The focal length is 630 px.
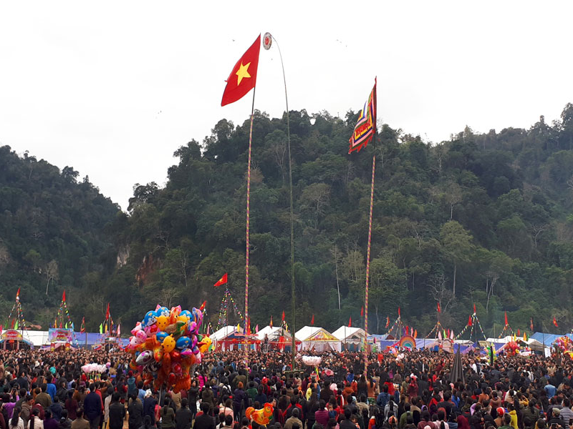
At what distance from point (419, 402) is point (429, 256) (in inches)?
2196

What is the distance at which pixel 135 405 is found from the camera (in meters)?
12.4

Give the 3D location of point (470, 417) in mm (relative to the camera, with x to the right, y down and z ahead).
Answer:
(3233, 3586, 10950)

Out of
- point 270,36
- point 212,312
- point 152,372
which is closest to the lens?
point 152,372

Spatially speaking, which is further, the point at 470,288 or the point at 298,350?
the point at 470,288

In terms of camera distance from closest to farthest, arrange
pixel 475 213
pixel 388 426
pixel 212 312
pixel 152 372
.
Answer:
pixel 388 426 < pixel 152 372 < pixel 212 312 < pixel 475 213

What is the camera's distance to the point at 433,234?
71.9 metres

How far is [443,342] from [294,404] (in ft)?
93.0

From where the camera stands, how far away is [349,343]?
44.5m

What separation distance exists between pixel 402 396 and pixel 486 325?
53.1 meters

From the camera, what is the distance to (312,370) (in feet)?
77.8

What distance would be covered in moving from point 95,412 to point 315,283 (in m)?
55.6

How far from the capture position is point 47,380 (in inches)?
599

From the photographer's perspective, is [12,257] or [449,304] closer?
[449,304]

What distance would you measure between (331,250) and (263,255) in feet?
25.1

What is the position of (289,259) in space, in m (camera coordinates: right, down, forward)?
(0.35, 4.86, 67.82)

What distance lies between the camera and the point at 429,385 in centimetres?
1748

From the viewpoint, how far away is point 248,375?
59.4 ft

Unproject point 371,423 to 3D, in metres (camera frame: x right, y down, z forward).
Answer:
(1.56, 3.86, 11.50)

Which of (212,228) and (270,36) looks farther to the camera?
(212,228)

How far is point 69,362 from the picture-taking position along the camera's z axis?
2155cm

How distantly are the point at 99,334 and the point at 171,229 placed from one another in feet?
89.5

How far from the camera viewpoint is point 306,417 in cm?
1296
